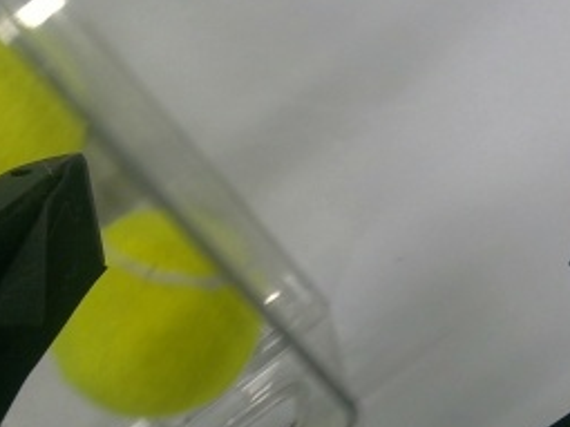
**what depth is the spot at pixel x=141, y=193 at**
7.7 inches

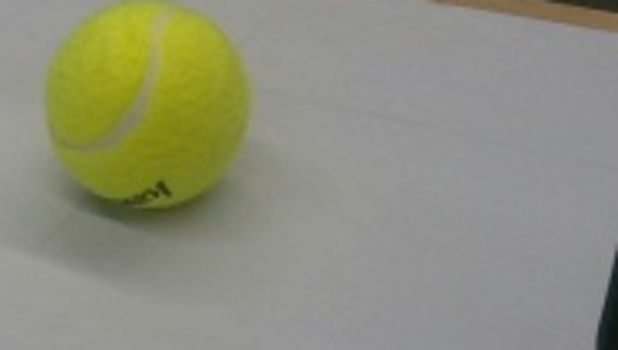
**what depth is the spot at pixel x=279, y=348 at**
7.7 inches

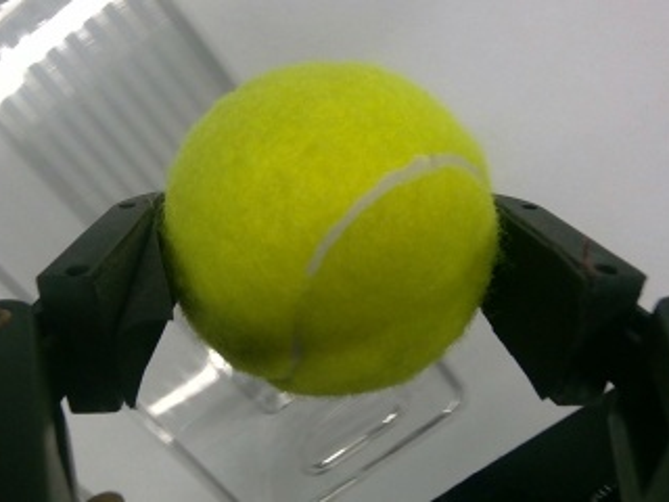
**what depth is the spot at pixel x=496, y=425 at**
10.6 inches

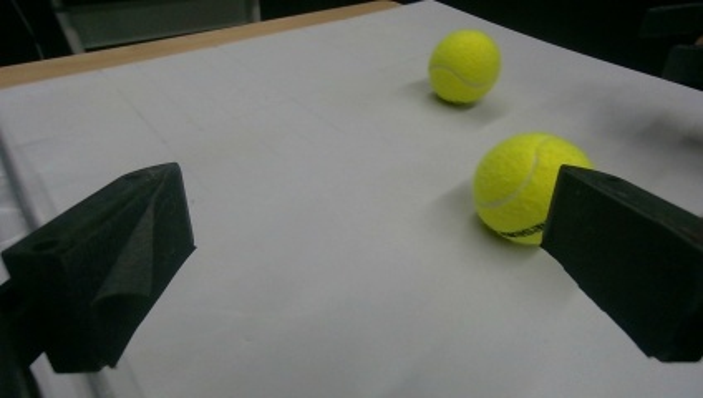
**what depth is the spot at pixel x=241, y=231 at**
8.6 inches

